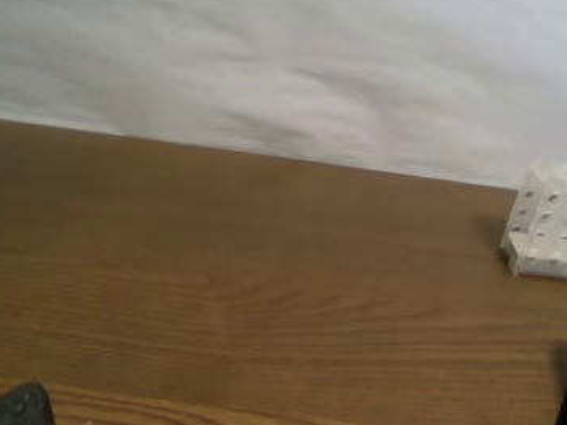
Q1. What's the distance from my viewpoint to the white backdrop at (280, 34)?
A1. 579 mm

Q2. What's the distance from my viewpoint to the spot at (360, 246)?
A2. 483 mm

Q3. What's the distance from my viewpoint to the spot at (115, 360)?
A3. 334 mm

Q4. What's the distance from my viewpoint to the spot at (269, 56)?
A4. 592 mm

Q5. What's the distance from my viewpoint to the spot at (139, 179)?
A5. 563 mm

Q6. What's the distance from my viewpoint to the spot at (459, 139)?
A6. 609 mm

